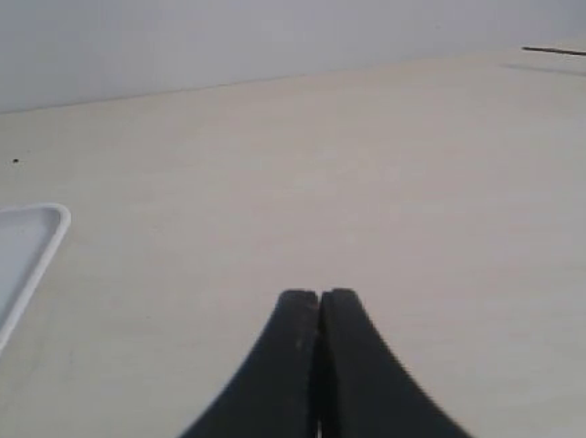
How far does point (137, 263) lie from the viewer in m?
0.453

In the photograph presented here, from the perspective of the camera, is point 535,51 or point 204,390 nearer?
point 204,390

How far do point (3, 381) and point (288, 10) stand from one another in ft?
1.367

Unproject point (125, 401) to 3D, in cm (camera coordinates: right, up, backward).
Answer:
(-8.7, -9.4, -36.1)

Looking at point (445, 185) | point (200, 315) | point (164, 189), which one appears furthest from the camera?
point (164, 189)

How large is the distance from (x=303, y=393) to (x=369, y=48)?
61.7 centimetres

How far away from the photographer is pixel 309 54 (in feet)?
2.184

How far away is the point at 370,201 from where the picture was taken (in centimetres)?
47.5

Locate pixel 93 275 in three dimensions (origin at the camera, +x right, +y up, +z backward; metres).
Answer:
(-0.132, -0.036, -0.448)

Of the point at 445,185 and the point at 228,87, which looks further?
the point at 228,87

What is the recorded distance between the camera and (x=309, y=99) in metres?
0.628

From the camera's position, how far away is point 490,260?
1.343 feet

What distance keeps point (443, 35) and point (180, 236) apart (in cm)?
35.9

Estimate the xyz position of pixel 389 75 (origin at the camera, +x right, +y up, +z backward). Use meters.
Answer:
(0.097, 0.143, -0.648)

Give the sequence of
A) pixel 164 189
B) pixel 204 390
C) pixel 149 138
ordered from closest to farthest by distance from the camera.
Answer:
pixel 204 390
pixel 164 189
pixel 149 138

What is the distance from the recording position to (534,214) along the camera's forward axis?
440 millimetres

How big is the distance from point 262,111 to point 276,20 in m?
0.099

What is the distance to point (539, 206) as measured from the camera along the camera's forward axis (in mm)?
445

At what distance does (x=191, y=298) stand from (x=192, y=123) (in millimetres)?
243

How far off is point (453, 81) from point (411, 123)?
0.094 m

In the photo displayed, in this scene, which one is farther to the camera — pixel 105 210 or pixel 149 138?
pixel 149 138

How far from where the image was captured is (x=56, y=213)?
0.505m

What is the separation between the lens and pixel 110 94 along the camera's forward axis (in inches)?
27.12
